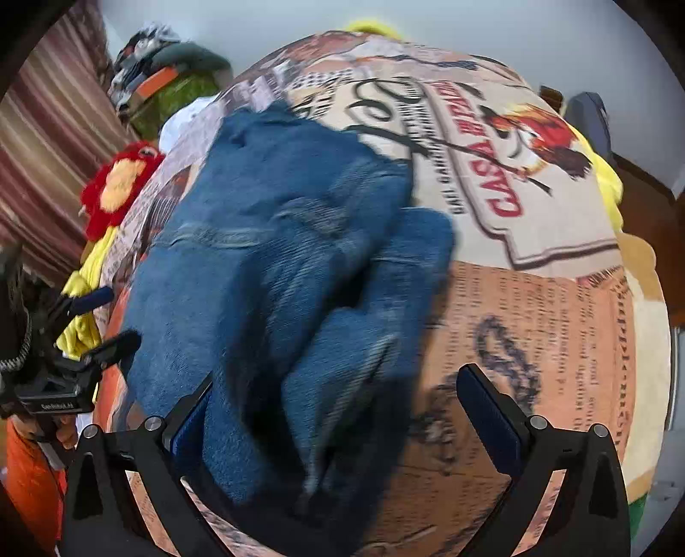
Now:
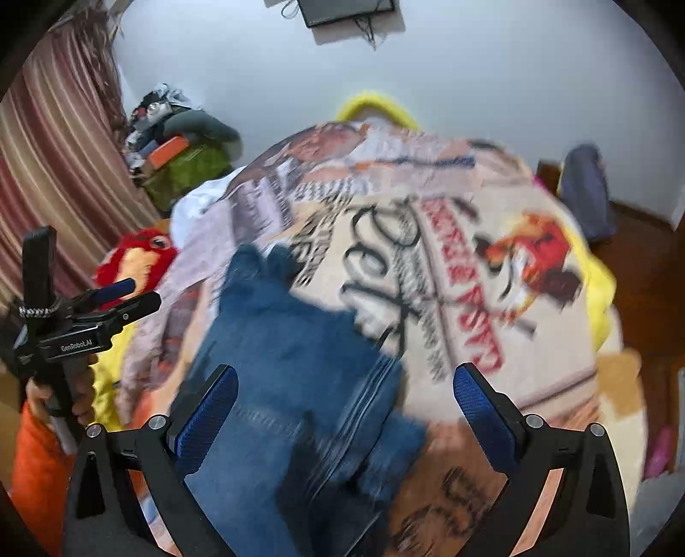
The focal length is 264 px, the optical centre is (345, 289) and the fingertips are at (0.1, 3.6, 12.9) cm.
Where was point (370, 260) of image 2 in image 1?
[374, 110]
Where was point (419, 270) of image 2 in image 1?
[426, 120]
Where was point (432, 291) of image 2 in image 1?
[440, 138]
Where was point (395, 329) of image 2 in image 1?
[404, 162]
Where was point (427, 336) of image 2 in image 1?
[439, 172]
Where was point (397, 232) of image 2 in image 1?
[402, 92]
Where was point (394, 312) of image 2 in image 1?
[401, 146]
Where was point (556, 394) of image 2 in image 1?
[583, 252]
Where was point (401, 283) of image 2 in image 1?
[408, 125]
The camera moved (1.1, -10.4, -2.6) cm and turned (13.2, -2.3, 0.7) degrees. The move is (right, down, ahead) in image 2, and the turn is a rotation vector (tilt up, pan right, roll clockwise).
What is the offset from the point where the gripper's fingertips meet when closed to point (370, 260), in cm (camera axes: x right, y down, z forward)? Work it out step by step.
Same point in image 1: (374, 110)
Lens distortion: too large to triangulate
Estimated depth ≈ 30.1 cm
Right of the camera = (x − centre x) × depth ÷ focal length = (370 − 345) × 30.1 ÷ 264 = 2.9 cm
Down from the camera = (y − centre y) × depth ÷ focal length = (260 − 289) × 30.1 ÷ 264 = -3.3 cm
From the fingertips = (right, down, depth) − fingertips = (2.9, -3.3, 30.1) − (0.1, 3.6, 12.9) = (2.8, -6.9, 17.2) cm
Between the fingers? no
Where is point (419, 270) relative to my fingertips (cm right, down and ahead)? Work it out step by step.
Same point in image 1: (426, 120)
Lens distortion: too large to triangulate
Estimated depth ≈ 28.4 cm
Right of the camera ≈ 8.2 cm
Down from the camera ≈ -2.1 cm
From the fingertips = (right, down, depth) − fingertips = (8.2, -2.1, 28.4) − (0.1, 3.6, 12.9) = (8.1, -5.7, 15.5) cm
Between the fingers? no
